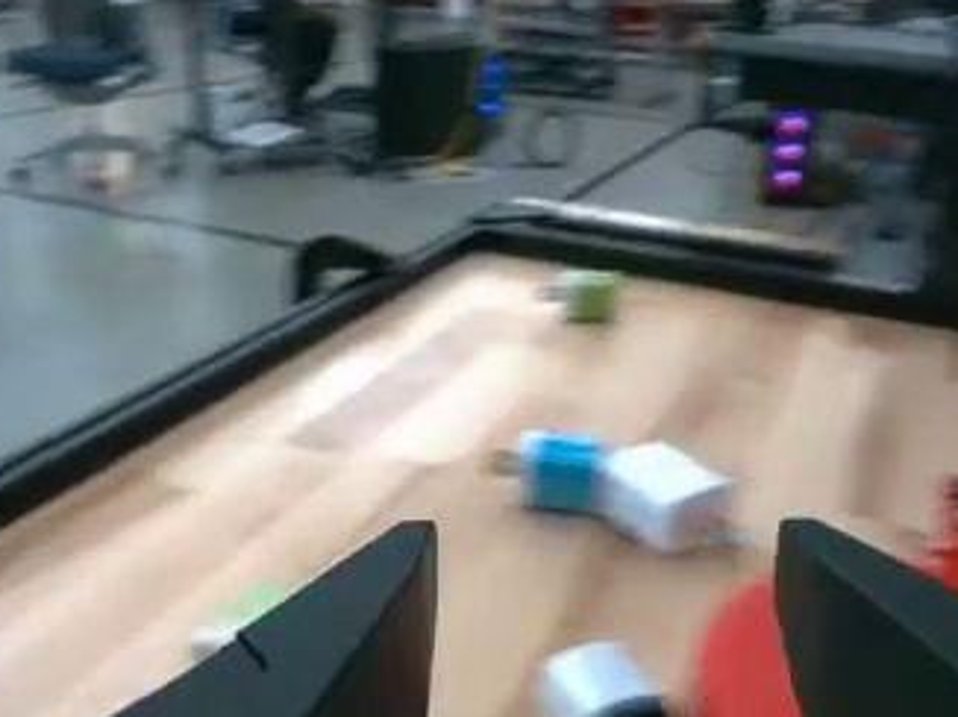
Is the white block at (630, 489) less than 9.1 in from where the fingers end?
no
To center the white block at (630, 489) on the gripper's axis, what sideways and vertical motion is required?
1.2 in right, 4.7 in down
